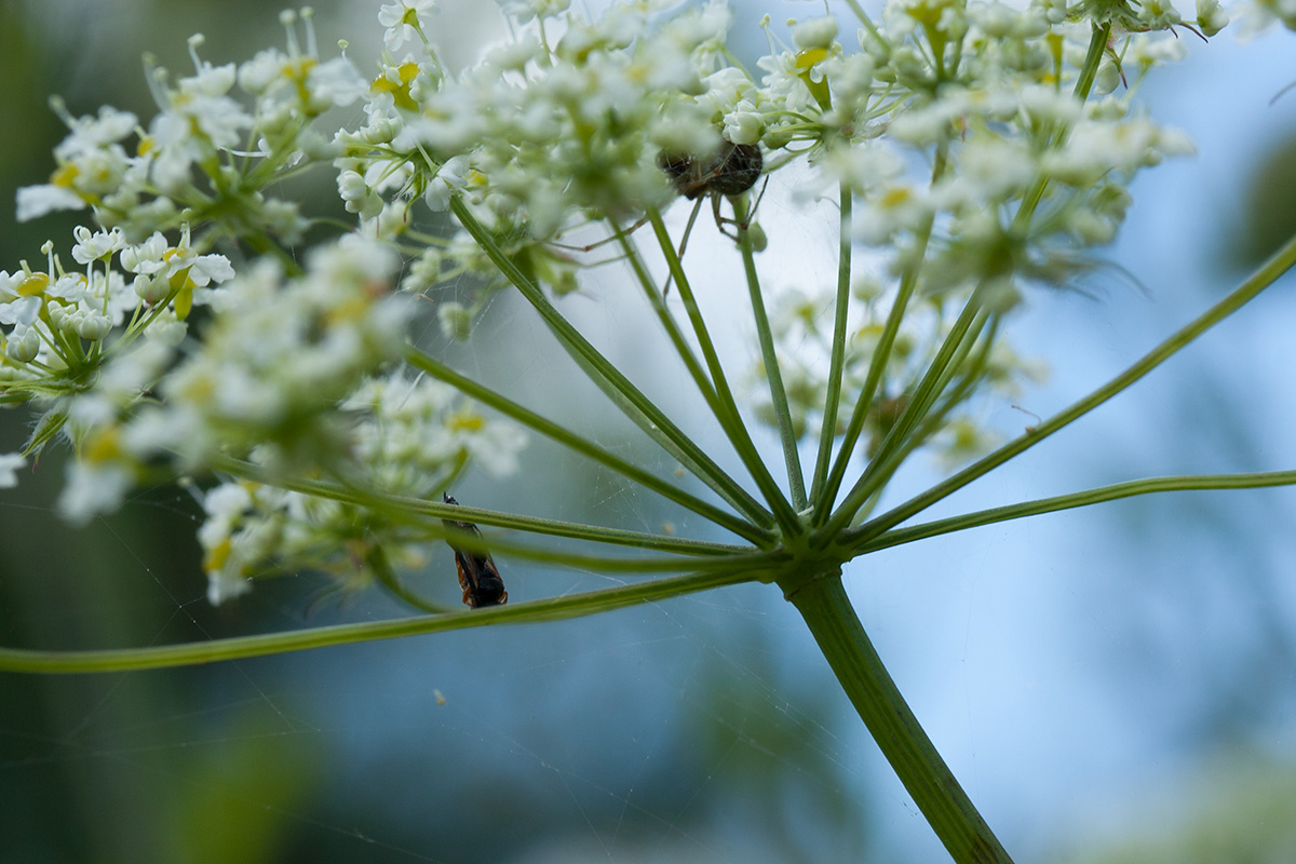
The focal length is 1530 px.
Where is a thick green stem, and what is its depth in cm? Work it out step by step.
Position in the image: (616, 380)
Edges: (449, 203), (758, 525)
Span in the image = sqrt((758 - 449)**2 + (525 - 203)**2) = 446 px
Physical span ~ 2.8 cm
Depth = focal length * physical span / span in the image = 1530 * 2.8 / 446 = 9.6 cm
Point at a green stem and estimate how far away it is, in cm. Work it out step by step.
Position in the image: (472, 514)
Edges: (212, 463), (747, 550)
Span in the image = sqrt((747 - 212)**2 + (550 - 463)**2) = 542 px
Physical span ~ 3.3 cm
Depth = focal length * physical span / span in the image = 1530 * 3.3 / 542 = 9.3 cm
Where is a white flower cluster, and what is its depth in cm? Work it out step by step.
Position in the image: (202, 148)
Edges: (18, 218), (365, 89)
Span in the image = sqrt((365 - 18)**2 + (218 - 89)**2) = 370 px
Physical span ~ 2.1 cm
Depth = focal length * physical span / span in the image = 1530 * 2.1 / 370 = 8.7 cm
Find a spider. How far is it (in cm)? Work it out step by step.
Position in the image: (707, 183)
Edges: (572, 251), (759, 157)
Span in the image = sqrt((759 - 572)**2 + (251 - 157)**2) = 209 px
Physical span ~ 1.4 cm
Depth = focal length * physical span / span in the image = 1530 * 1.4 / 209 = 10.2 cm
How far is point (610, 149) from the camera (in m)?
0.083
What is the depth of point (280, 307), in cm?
7.0
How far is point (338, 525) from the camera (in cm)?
8.3
